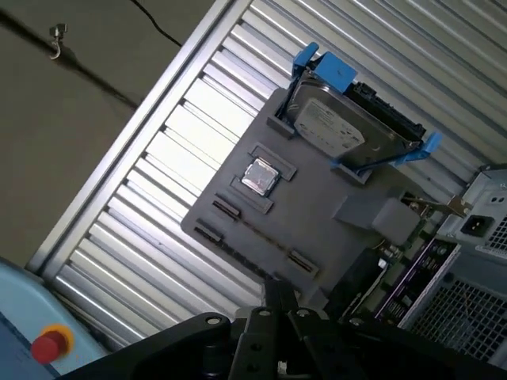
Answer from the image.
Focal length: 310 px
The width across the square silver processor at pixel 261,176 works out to 3.6 cm.
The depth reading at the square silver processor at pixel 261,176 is 35.6 cm.
